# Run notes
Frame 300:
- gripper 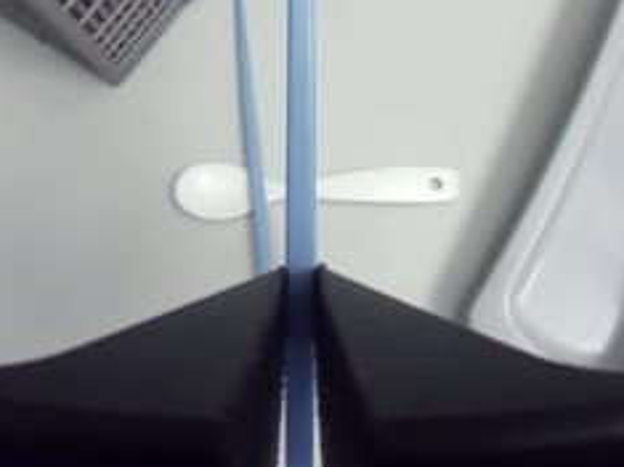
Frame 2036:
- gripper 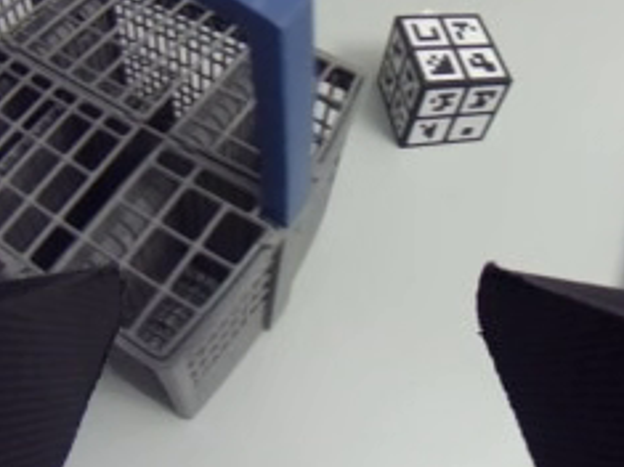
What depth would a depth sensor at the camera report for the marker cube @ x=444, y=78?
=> 33.3 cm.
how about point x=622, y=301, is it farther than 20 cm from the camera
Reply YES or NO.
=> NO.
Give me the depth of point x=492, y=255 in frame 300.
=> 27.1 cm.
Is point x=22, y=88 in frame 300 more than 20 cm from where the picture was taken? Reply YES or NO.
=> YES.
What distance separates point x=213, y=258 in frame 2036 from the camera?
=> 20.1 cm.
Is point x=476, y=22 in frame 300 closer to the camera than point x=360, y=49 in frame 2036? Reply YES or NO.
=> YES.
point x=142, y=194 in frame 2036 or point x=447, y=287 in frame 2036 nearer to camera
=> Point x=142, y=194 in frame 2036.
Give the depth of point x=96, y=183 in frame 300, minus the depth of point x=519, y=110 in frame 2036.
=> -10.8 cm.
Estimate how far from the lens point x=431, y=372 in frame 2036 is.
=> 31.3 cm.
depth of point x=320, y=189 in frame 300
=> 28.4 cm.
